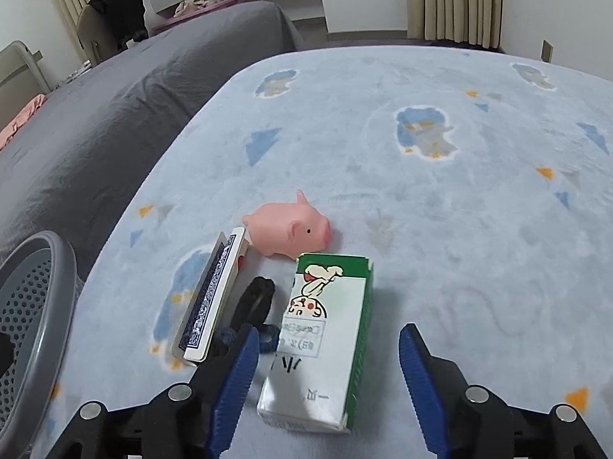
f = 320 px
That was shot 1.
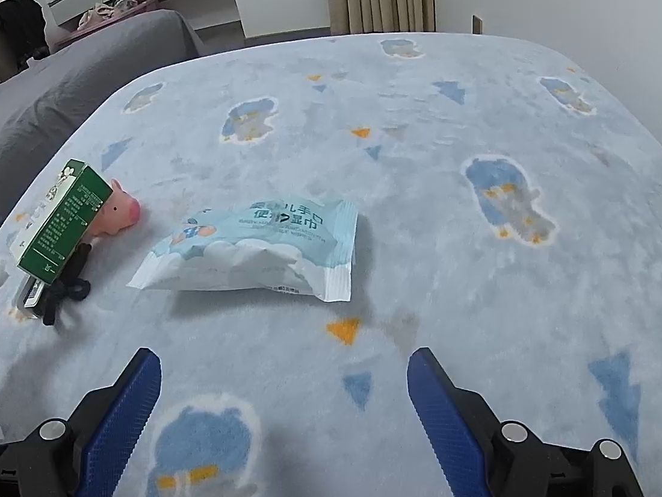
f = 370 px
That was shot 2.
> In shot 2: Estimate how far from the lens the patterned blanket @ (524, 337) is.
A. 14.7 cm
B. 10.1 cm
A
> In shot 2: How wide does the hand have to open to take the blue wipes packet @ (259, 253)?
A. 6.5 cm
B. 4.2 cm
B
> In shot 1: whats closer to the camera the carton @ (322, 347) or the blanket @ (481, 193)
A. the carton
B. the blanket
A
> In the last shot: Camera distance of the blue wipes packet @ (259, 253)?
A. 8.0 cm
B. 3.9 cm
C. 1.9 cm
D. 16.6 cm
D
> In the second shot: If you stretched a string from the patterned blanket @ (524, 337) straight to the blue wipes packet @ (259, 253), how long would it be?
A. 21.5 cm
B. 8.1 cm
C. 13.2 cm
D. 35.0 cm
C
